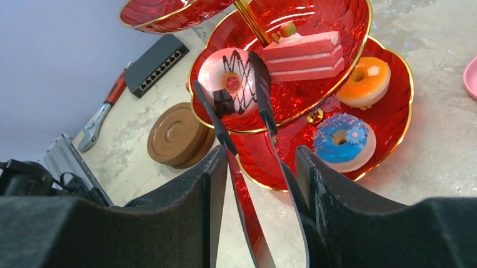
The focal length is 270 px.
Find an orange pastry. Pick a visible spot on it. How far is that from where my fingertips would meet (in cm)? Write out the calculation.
Where the fingertips would meet: pixel (261, 150), depth: about 15.0 cm
Orange pastry: pixel (363, 90), depth: about 27.9 cm
Ahead = object depth - fingertip depth = 27.9 - 15.0 = 12.9 cm
Right of the fingertips: about 10.4 cm
Down from the fingertips: about -4.8 cm
Distance = sqrt(ahead^2 + right^2 + down^2) = sqrt(12.9^2 + 10.4^2 + (-4.8)^2) = 17.3 cm
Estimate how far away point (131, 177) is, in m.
0.484
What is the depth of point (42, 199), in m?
0.035
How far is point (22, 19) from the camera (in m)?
0.558
